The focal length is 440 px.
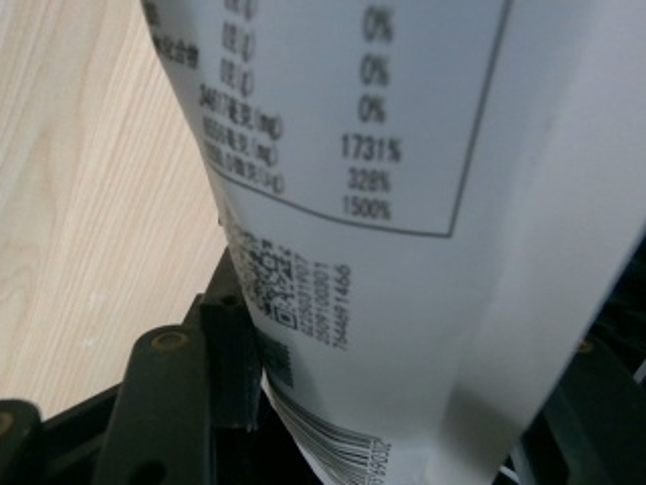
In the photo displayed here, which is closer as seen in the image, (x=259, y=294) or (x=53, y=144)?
(x=259, y=294)

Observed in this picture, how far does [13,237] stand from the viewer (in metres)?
0.200

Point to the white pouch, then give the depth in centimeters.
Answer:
[402,203], 5.0 centimeters

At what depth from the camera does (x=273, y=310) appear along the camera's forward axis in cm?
6.9

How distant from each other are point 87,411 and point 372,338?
0.153 feet

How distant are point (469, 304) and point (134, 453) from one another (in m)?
0.045

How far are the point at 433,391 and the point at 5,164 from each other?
0.636 feet

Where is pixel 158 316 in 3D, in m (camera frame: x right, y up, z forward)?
(-0.160, -0.072, 0.420)

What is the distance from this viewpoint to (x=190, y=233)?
0.396 m

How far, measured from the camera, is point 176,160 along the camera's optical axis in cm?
31.0

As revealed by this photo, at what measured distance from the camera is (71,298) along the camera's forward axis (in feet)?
0.880

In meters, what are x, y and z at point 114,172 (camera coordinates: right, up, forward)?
(-0.121, 0.040, 0.248)

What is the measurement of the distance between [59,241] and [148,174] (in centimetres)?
7.3

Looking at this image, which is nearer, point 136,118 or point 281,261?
point 281,261

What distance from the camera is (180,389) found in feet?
0.199

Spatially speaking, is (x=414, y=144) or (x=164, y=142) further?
(x=164, y=142)

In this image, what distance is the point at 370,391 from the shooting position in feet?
0.235

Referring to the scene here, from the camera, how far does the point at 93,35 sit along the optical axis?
0.188m
